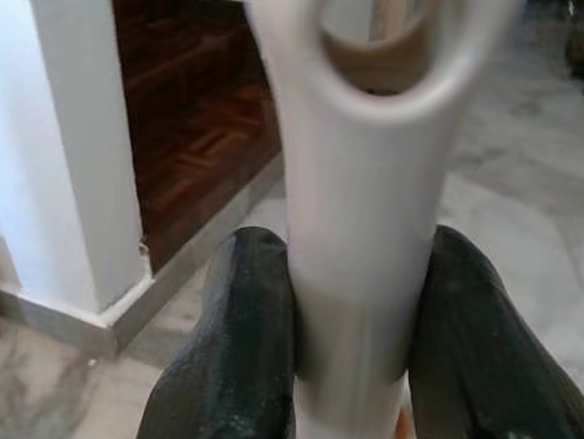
From where the camera is, is the broom handle seen at x=374, y=163 the more distant one compared to the spot at x=111, y=222? Answer yes or no. -> No
Distance of the spot at x=383, y=210 from the lens in meters? Just the number. -> 0.066
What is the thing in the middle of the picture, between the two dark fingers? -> It is a smooth, whitish handle-like tube with a rounded opening near the top.
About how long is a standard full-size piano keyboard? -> A full 88-key piano keyboard is roughly 1.2 meters, or about 4 feet, long.
Compute the depth of the spot at x=390, y=307 in camera coordinates. Give it in meters. Just the number. -> 0.077
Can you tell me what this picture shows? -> Two dark gripper fingers hold a pale, tube-like handle with a hole near its top, in a room with a marble-look floor and a raised area of brown wooden flooring behind a white wall corner.
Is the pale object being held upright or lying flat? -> Held upright
From the camera, how far is the spot at x=310, y=258 in meters? Just the number. -> 0.074
